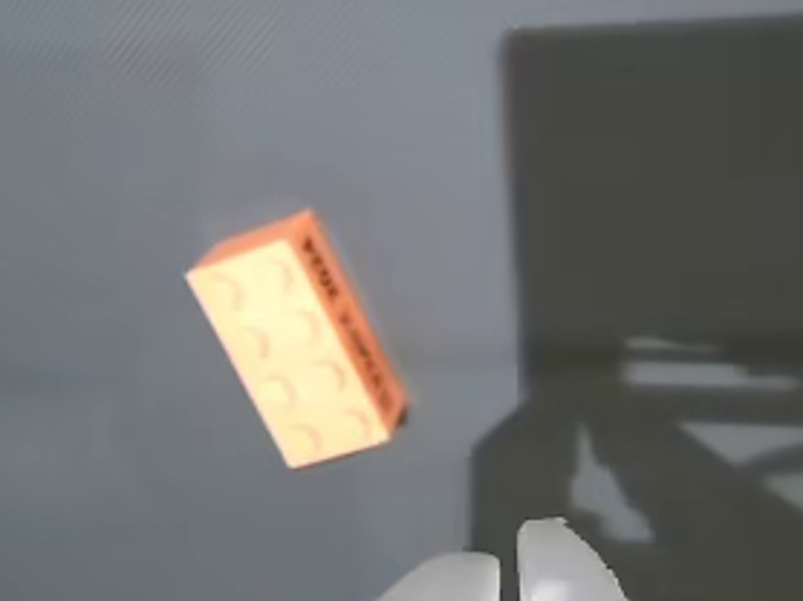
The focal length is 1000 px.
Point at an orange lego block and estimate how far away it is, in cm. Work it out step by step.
Pixel: (281, 304)
Edges: (246, 236), (352, 448)
Size in pixels = √((352 - 246)² + (448 - 236)²) = 237 px
True size ≈ 3.7 cm
Depth = focal length × true size / size in pixels = 1000 × 3.7 / 237 = 15.6 cm
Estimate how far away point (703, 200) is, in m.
0.135
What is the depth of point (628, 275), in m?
0.142
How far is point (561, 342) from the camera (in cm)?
14.8
